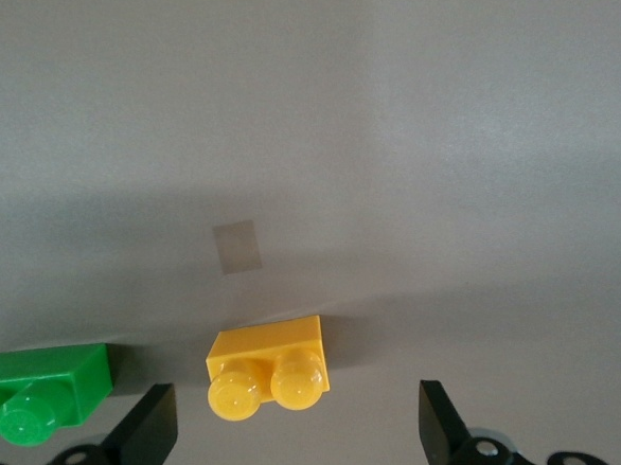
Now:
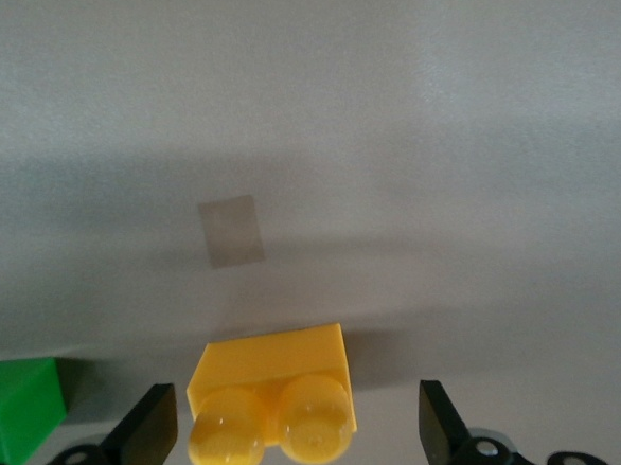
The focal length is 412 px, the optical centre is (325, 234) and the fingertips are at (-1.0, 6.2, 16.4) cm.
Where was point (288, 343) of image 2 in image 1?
[280, 330]
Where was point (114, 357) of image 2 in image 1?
[150, 343]
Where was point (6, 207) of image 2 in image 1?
[76, 231]
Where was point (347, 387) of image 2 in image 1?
[322, 359]
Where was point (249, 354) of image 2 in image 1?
[251, 337]
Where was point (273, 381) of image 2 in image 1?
[268, 355]
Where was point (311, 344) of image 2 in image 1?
[296, 330]
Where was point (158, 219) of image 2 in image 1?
[183, 239]
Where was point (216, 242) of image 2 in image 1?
[226, 255]
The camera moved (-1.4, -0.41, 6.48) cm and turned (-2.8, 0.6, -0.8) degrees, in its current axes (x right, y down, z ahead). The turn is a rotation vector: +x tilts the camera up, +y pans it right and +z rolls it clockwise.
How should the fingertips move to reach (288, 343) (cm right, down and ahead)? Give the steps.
Match in image 1: (280, 330)
Lens distortion: small
Without the rotation = (280, 330) rotated by (2.8, -0.6, 0.8) degrees = (275, 308)
Shift in y = 308 - 343 = -35 px
Pixels from centre = 308 - 234 = 74 px
Depth = (focal length * move down - pixels from centre * move ahead) / shift = (412 * (-0.41) - 74 * 6.48) / (-35) = (-168.92 - 479.52) / (-35) = -648.44 / (-35) = 18.5 cm
Right of the camera = (x - centre x) * depth / focal length = (288 - 325) * 18.5 / 412 = -1.7 cm
Down from the camera = (y - centre y) * depth / focal length = (343 - 234) * 18.5 / 412 = 4.9 cm
From the fingertips = (right, down, depth) - fingertips = (-1.7, 4.9, 18.5) - (-1.0, 6.2, 16.4) = (-0.7, -1.3, 2.1) cm
Between the fingers? no
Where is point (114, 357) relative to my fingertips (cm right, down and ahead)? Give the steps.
Match in image 1: (150, 343)
Lens distortion: small
Without the rotation = (150, 343) rotated by (2.8, -0.6, 0.8) degrees = (146, 320)
Shift in y = 320 - 357 = -37 px
Pixels from centre = 320 - 234 = 86 px
Depth = (focal length * move down - pixels from centre * move ahead) / shift = (412 * (-0.41) - 86 * 6.48) / (-37) = (-168.92 - 557.28) / (-37) = -726.2 / (-37) = 19.6 cm
Right of the camera = (x - centre x) * depth / focal length = (114 - 325) * 19.6 / 412 = -10.0 cm
Down from the camera = (y - centre y) * depth / focal length = (357 - 234) * 19.6 / 412 = 5.9 cm
From the fingertips = (right, down, depth) - fingertips = (-10.0, 5.9, 19.6) - (-1.0, 6.2, 16.4) = (-9.0, -0.3, 3.2) cm
Between the fingers? no
